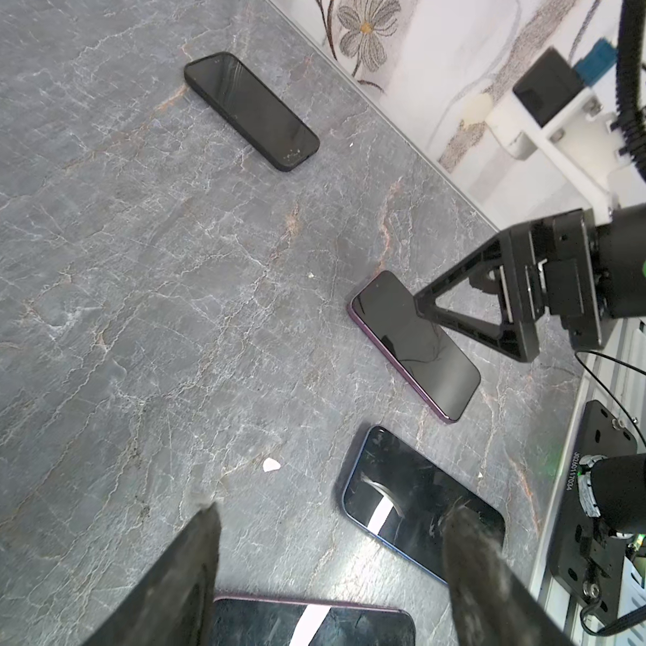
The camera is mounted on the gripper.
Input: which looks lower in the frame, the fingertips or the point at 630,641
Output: the point at 630,641
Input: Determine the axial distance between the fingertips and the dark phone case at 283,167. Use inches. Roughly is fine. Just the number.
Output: 14
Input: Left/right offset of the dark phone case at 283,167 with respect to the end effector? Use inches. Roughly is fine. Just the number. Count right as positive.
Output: -2
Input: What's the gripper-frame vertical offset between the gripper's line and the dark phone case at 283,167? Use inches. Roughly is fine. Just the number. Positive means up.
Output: 2
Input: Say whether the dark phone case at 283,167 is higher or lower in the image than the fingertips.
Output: higher
